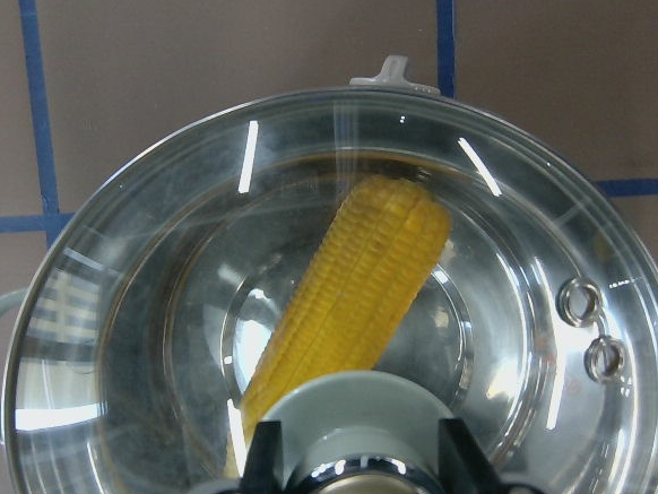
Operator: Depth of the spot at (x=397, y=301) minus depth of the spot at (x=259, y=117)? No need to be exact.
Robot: 43 mm
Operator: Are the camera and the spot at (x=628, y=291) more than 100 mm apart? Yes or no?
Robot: Yes
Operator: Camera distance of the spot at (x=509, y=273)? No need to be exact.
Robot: 250 mm
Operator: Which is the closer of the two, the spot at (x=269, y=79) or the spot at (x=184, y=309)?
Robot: The spot at (x=184, y=309)
